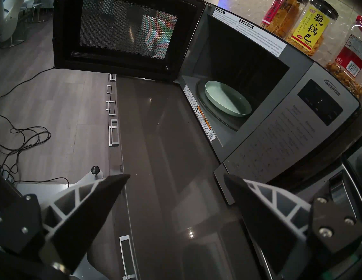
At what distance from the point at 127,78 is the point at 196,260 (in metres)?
0.55

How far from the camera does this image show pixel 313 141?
188 mm

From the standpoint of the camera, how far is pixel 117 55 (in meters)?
0.47

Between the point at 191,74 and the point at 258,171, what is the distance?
468mm

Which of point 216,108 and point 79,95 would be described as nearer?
point 216,108

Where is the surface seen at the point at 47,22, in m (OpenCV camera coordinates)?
(-2.929, -2.582, 2.506)

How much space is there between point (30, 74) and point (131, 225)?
2.31 m

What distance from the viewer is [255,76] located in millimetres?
675

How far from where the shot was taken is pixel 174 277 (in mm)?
221

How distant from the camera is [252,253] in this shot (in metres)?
0.29

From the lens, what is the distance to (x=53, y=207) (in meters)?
0.06

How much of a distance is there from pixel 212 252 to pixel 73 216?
290 mm

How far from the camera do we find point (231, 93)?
1.930 ft

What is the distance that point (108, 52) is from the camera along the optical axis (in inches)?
17.73

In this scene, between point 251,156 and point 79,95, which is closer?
point 251,156

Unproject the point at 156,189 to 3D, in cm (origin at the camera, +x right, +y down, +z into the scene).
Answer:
(-4.8, 9.9, 31.1)

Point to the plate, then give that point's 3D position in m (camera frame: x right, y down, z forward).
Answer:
[227, 102], at (0.161, -0.131, 0.529)

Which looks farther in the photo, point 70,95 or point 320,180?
point 70,95
